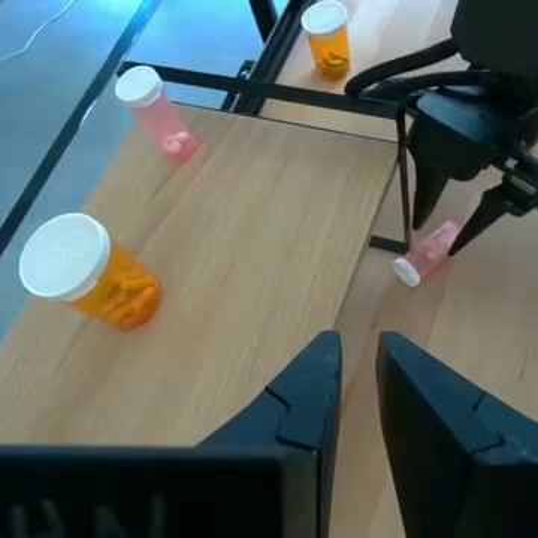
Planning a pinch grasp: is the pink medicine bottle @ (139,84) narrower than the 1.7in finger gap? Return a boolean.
true
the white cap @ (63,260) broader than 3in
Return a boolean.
false
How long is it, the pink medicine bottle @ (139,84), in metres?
approx. 0.065m
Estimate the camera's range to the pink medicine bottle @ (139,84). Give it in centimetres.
approx. 28.1cm
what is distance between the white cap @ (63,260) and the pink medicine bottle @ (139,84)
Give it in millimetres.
approx. 115mm
